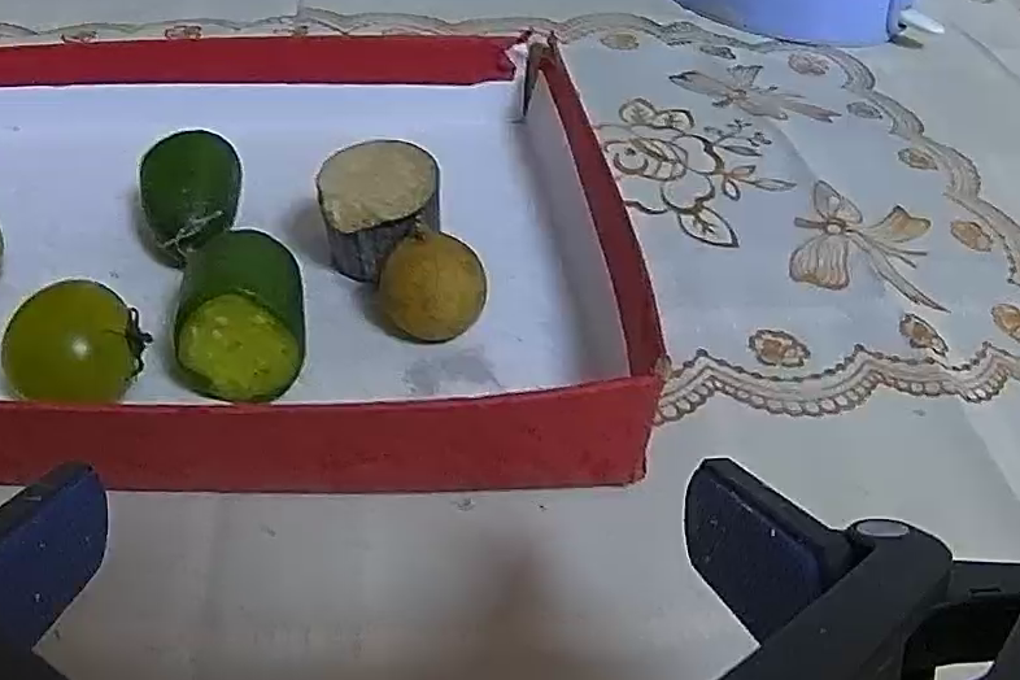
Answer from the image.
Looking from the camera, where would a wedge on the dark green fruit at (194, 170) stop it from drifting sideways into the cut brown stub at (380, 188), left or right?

Right

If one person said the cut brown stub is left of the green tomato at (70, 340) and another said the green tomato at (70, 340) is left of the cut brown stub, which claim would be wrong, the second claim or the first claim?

The first claim

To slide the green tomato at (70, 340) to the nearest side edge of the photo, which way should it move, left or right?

Left

